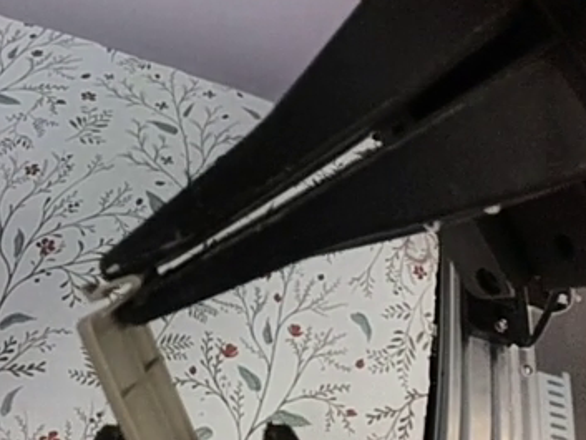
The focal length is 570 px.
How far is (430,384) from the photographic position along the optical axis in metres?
0.449

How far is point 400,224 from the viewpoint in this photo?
3.30 inches

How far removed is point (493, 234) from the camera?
12.5cm

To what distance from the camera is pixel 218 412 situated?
1.213 feet

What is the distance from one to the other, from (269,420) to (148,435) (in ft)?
1.024

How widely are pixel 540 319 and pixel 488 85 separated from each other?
1.527 ft

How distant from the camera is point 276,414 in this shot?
15.05 inches

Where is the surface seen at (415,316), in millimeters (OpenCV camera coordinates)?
(107, 83, 479)

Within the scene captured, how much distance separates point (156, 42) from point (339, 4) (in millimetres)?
239

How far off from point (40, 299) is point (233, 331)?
0.145 meters

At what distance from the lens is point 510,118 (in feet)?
0.264

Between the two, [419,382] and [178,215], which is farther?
[419,382]

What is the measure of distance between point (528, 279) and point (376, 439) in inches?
11.73

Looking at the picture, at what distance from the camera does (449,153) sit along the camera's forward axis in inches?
3.22

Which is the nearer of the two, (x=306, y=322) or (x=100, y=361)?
(x=100, y=361)

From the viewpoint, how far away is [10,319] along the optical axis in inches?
14.33

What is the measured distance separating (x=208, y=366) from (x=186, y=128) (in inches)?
10.60

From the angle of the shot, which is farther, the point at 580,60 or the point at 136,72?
the point at 136,72

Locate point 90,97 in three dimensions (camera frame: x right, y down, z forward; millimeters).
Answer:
(-212, -129, 559)

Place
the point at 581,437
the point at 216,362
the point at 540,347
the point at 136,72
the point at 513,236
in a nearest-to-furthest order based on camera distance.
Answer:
the point at 513,236
the point at 216,362
the point at 581,437
the point at 540,347
the point at 136,72

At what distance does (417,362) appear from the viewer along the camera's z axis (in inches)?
17.52

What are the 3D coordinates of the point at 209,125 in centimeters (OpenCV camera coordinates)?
(-8.6, -9.9, 58.0)

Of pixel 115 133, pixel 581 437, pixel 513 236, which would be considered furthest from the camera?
pixel 115 133
